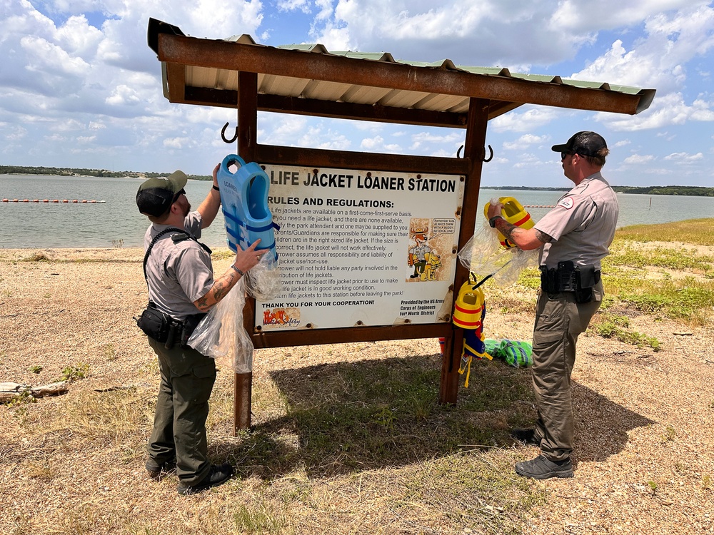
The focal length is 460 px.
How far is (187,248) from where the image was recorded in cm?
262

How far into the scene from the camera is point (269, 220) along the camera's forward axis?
2.73 m

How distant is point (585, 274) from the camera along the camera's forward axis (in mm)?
3150

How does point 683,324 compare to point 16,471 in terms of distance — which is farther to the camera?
point 683,324

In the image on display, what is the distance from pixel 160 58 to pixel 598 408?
14.7 feet

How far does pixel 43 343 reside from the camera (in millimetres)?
5504

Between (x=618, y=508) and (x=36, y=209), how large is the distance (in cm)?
4061

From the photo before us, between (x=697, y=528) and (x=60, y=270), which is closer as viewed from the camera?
(x=697, y=528)

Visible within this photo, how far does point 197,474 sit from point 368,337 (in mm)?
1582

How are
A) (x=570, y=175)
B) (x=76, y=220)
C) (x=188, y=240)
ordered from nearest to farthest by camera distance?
(x=188, y=240) < (x=570, y=175) < (x=76, y=220)

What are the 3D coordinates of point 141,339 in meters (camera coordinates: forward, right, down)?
(5.80, -2.71, 0.90)

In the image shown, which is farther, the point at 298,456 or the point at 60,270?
the point at 60,270

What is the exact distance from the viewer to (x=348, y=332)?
12.2ft

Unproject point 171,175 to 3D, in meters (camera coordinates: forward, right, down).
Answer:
(2.93, -1.18, -0.58)

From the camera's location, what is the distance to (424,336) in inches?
156

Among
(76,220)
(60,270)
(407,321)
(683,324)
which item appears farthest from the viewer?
(76,220)

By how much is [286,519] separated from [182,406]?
3.02 ft

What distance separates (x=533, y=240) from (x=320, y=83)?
234cm

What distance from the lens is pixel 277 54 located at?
9.20ft

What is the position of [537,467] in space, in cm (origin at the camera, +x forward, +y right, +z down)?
(326, 127, 141)

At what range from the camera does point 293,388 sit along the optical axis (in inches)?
181

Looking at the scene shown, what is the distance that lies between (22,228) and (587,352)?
87.9 ft

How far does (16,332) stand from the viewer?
5.76 meters
